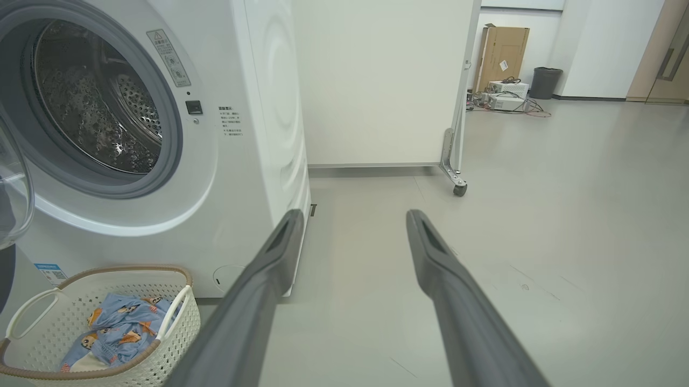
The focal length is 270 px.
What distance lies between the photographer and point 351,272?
726 mm

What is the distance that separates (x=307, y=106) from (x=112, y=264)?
0.783m

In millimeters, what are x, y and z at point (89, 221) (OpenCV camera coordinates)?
(-514, 20, 517)

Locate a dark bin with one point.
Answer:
(548, 81)

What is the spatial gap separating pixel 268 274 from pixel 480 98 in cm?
282.1

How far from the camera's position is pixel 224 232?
1.692ft

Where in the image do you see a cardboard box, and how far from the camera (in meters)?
[506,51], 2.522 meters

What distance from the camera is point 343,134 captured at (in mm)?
1077

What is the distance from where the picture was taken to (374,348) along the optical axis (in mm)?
548

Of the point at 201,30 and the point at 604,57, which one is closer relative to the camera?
the point at 201,30

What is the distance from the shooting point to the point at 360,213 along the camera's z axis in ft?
3.173

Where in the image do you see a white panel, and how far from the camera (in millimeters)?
(377, 80), 966 millimeters

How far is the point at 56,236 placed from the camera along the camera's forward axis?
51.9cm

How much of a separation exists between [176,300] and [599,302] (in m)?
0.938

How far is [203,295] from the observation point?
624mm

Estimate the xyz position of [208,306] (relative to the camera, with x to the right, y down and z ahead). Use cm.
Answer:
(-32.9, 22.9, 63.5)

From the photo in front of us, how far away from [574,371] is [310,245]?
2.237 ft

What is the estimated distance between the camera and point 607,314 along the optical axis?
0.588m

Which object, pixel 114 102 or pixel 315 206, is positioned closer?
pixel 114 102

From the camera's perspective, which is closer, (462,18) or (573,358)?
(573,358)
